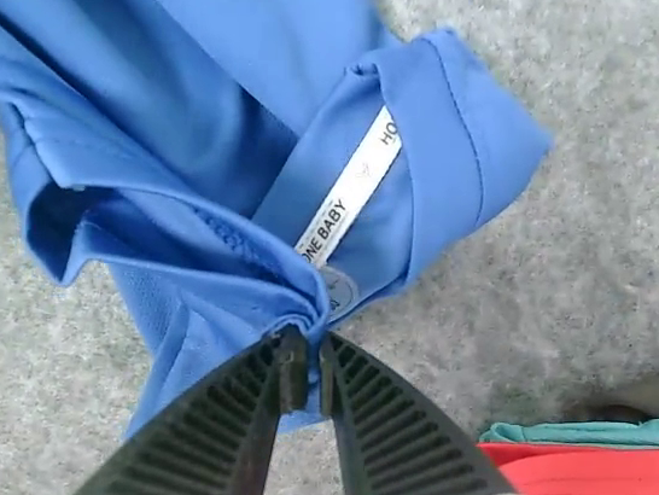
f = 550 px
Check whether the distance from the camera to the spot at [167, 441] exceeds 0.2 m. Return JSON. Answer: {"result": false}
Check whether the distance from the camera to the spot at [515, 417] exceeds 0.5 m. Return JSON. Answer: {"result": false}
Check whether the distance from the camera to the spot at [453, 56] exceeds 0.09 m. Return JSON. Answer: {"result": true}
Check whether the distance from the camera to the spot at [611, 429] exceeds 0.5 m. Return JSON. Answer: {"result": false}
